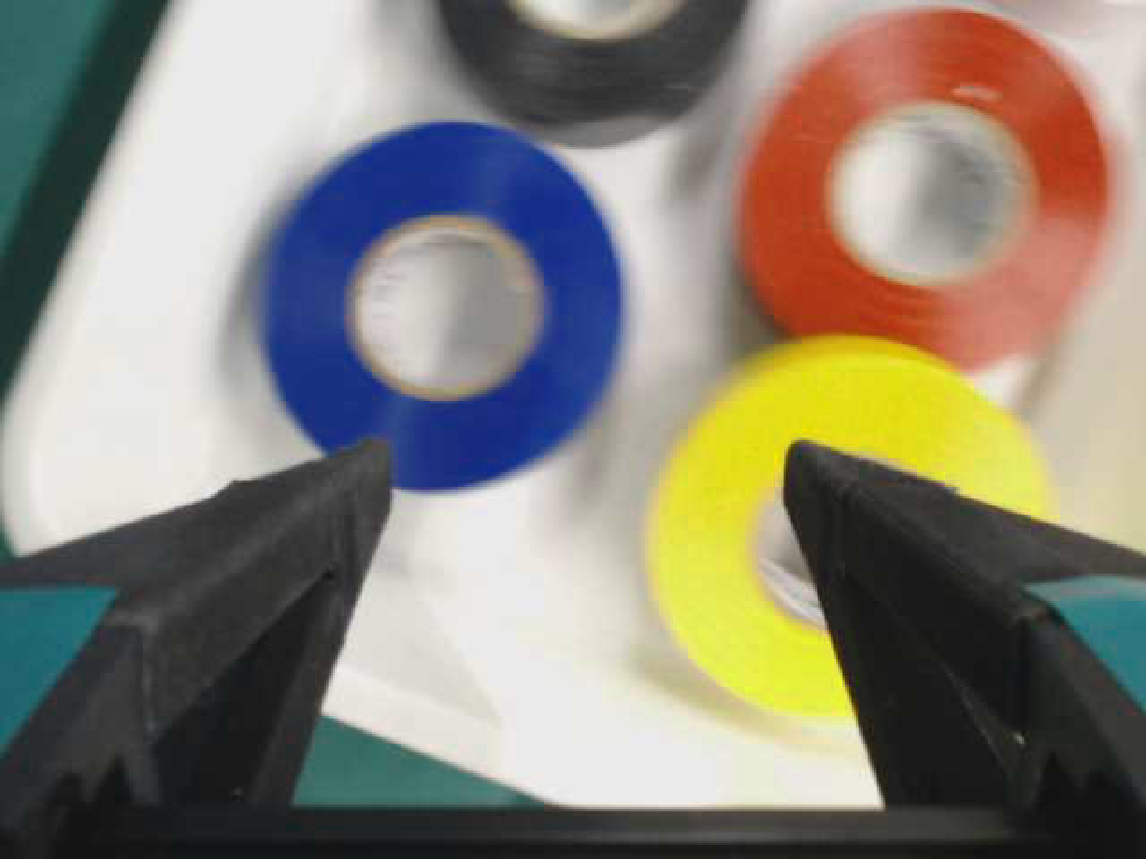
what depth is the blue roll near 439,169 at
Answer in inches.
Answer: ~8.8 inches.
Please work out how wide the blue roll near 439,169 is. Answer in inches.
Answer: ~2.8 inches.
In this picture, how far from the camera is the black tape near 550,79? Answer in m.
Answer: ~0.216 meters.
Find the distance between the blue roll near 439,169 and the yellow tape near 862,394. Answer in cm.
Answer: ~9.1 centimeters.
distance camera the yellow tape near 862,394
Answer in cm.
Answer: ~20.7 centimeters.
